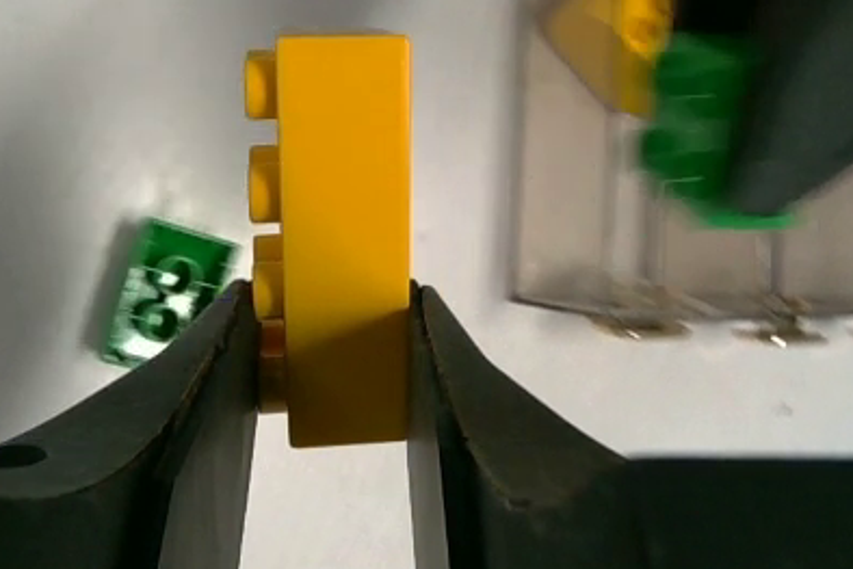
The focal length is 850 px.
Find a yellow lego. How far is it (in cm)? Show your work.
Pixel: (330, 280)
Endpoints: (327, 37), (327, 444)
Size in the image = 444 − 37 = 407 px
Real size ≈ 6.3 cm
Distance = focal length × real size / size in the image = 850 × 6.3 / 407 = 13.2 cm
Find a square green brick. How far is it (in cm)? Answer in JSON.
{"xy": [180, 265], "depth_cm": 27.6}
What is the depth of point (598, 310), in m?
0.312
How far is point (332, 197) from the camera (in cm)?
12.3
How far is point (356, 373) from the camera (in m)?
0.130
